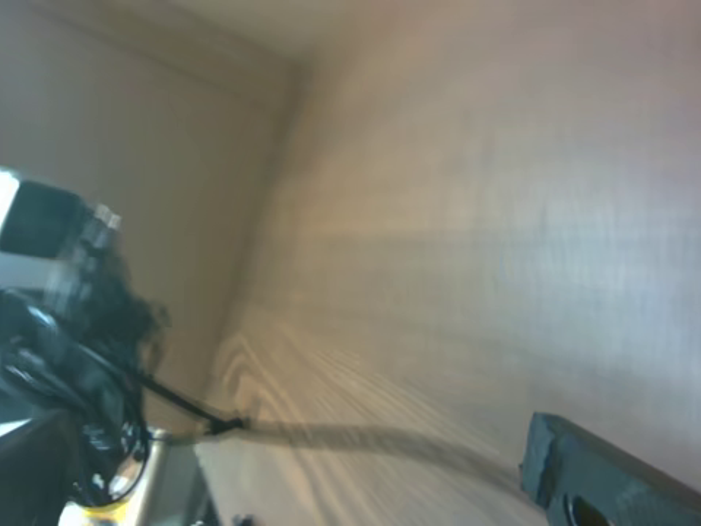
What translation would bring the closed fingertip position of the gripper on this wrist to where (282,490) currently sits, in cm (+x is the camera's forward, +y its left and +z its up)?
(39.9, 6.3, -20.5)

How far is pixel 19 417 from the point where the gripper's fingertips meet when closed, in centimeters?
19.2

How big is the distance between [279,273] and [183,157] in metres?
0.354

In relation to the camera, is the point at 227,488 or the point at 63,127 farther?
the point at 63,127

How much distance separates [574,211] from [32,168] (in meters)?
0.877

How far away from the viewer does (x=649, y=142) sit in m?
0.248

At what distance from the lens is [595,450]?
79 mm

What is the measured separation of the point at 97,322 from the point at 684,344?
26.0 cm

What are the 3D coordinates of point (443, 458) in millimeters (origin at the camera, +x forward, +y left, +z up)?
(308, -58, -125)

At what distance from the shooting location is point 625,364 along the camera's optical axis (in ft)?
0.744

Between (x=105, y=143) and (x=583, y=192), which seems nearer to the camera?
(x=583, y=192)

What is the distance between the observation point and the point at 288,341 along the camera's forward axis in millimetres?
599

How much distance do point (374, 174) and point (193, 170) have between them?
0.506 metres

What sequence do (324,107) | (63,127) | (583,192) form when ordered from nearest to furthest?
(583,192)
(324,107)
(63,127)

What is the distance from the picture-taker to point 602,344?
9.42 inches

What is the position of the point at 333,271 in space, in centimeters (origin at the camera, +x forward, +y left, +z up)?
(53.5, 2.0, -0.9)

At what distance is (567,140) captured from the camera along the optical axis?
0.965ft

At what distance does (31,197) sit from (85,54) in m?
0.740

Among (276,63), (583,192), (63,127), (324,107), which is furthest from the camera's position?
(276,63)

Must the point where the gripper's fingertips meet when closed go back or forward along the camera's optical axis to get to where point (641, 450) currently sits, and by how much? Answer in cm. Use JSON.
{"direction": "forward", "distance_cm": 11.6}

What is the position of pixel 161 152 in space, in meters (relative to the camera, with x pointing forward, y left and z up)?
(0.867, 0.359, 0.209)

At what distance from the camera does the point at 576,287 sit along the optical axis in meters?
0.261

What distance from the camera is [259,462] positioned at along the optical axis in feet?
1.875

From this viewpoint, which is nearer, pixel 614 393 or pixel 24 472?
pixel 24 472

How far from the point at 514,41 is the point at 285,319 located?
412 millimetres

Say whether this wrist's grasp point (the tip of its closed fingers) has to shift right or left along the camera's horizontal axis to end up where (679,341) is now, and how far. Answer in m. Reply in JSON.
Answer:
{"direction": "right", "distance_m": 0.146}

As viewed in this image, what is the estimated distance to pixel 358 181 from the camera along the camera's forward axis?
1.780 feet
